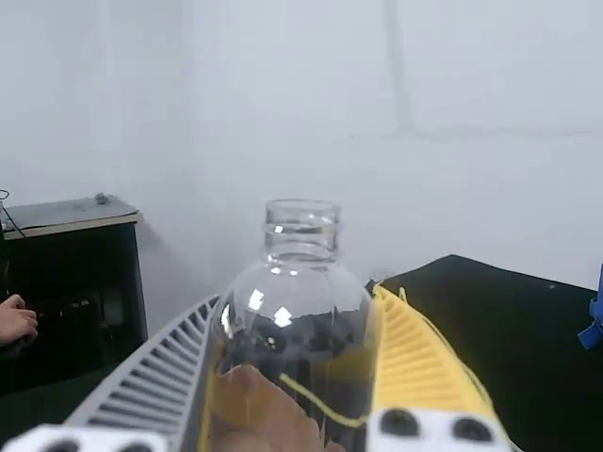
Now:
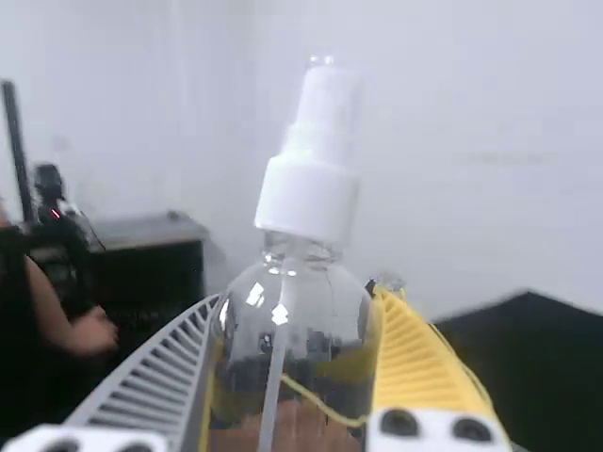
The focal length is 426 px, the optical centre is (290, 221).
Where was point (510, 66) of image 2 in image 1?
[435, 36]
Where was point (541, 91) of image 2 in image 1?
[464, 61]
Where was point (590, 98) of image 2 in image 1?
[508, 67]
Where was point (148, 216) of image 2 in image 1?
[72, 199]
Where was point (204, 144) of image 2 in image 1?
[132, 121]
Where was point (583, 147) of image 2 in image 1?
[502, 114]
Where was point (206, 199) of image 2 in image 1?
[137, 179]
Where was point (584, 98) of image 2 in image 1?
[503, 67]
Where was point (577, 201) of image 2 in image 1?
[496, 167]
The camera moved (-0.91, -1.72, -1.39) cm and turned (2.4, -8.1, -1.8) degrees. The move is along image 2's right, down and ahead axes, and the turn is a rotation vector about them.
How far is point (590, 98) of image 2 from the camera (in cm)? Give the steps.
In image 1: (508, 67)
Lens distortion: small
Corrected for the turn = (508, 67) rotated by (-2.4, 8.1, 1.8) degrees = (592, 83)
Parallax in y = 83 - 98 = -15 px
Pixels from centre = 83 - 221 = -138 px
Depth = (focal length · move down - pixels from centre · move ahead) / parallax = (426 · (-1.72) - (-138) · (-1.39)) / (-15) = (-732.72 - 191.82) / (-15) = -924.54 / (-15) = 61.6 cm
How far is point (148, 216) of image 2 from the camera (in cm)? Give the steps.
In image 1: (72, 199)
Lens distortion: small
Corrected for the turn = (72, 199) rotated by (-2.4, 8.1, 1.8) degrees = (144, 212)
Parallax in x = 144 - 148 = -4 px, too small to triangulate
Depth ≈ 213.9 cm
